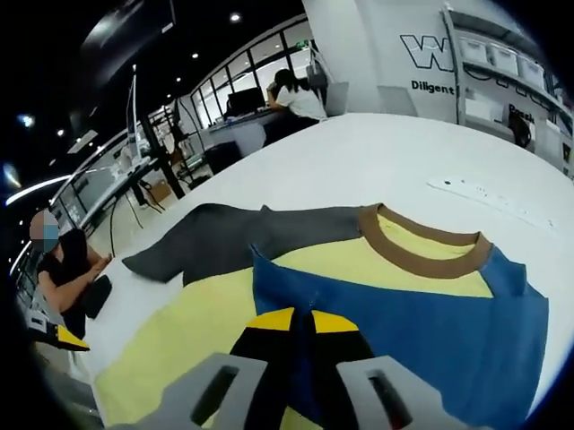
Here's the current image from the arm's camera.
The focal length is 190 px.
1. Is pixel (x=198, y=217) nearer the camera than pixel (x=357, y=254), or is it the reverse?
pixel (x=357, y=254)
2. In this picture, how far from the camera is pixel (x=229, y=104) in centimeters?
202.7
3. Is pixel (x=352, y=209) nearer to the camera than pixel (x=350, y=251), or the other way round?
pixel (x=350, y=251)
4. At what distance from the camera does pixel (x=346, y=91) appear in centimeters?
138.8
